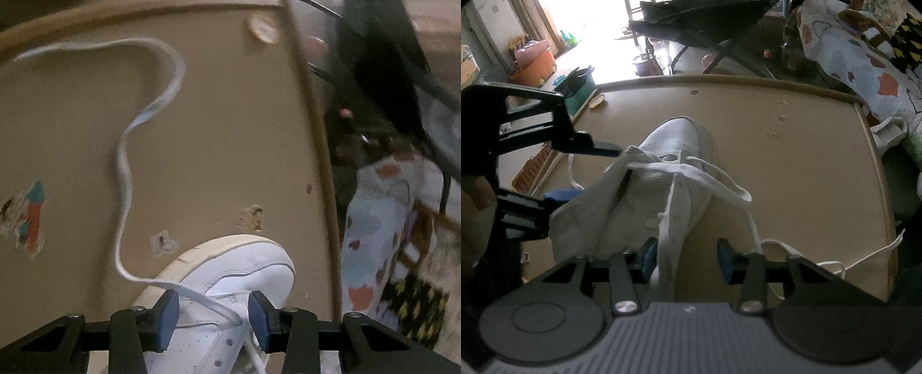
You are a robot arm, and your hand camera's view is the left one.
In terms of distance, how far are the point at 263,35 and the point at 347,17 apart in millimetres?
589

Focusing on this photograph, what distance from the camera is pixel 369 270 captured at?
2.733ft

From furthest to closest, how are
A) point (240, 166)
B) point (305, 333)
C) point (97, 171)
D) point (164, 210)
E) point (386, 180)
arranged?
point (386, 180) > point (240, 166) > point (164, 210) > point (97, 171) > point (305, 333)

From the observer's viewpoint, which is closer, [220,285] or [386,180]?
[220,285]

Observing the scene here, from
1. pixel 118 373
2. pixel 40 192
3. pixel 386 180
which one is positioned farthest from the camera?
pixel 386 180

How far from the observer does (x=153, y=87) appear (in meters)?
0.177

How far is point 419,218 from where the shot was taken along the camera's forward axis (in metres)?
1.083

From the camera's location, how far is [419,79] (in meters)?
0.941

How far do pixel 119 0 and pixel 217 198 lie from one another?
0.532ft

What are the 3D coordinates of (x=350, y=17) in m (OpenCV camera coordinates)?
(0.316, -0.458, 0.631)

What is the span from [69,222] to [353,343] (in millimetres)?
148

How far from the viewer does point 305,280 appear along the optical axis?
336mm

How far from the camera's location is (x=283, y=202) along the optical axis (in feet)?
0.941

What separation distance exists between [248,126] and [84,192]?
0.144 meters

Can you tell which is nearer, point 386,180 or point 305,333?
point 305,333

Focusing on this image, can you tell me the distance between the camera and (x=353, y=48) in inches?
26.78

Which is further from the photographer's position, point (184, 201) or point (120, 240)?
point (184, 201)

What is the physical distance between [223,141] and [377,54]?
2.196ft

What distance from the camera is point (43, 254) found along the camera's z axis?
5.18 inches

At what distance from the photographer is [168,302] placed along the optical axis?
0.111 metres

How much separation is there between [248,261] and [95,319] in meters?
0.105

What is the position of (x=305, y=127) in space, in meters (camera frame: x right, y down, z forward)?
(0.081, -0.066, 0.308)

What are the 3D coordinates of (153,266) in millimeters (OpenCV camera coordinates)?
(-52, 53, 185)
